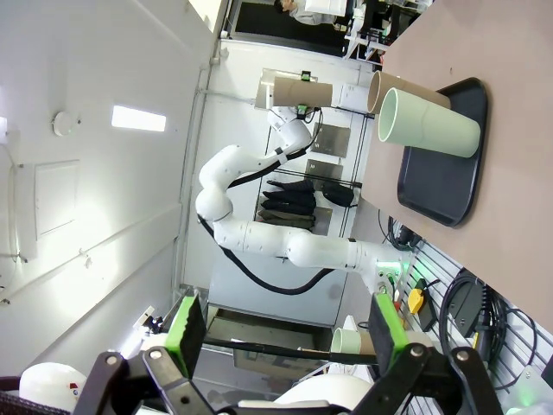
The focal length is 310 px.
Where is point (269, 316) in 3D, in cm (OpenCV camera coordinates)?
(-14.3, 145.9, 449.2)

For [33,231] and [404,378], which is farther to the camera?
[33,231]

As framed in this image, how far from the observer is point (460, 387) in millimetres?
82

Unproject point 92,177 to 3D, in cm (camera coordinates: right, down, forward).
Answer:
(-142.4, -30.6, 209.5)

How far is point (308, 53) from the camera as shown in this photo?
13.832ft

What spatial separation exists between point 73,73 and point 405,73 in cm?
194.1

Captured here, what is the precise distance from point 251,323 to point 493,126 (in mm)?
5304

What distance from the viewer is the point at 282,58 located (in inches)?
167.59

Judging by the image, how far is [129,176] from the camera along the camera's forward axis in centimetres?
269.7

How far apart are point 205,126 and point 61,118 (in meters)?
3.04

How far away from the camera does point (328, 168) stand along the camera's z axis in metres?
4.42

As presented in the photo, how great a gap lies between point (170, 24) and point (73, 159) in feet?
6.21

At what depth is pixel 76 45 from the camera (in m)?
1.51

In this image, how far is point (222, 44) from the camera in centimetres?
424.9

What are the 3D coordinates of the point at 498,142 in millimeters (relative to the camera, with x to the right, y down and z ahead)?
(325, -111, 373)

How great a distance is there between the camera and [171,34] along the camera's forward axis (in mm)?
2827

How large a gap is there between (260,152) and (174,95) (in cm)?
157.5

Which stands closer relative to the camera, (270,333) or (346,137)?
(346,137)

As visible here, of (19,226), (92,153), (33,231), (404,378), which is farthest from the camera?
(92,153)

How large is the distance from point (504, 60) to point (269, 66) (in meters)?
4.45

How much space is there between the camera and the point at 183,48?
3243mm

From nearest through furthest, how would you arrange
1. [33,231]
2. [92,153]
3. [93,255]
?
[33,231], [92,153], [93,255]

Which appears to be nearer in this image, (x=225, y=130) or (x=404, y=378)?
(x=404, y=378)
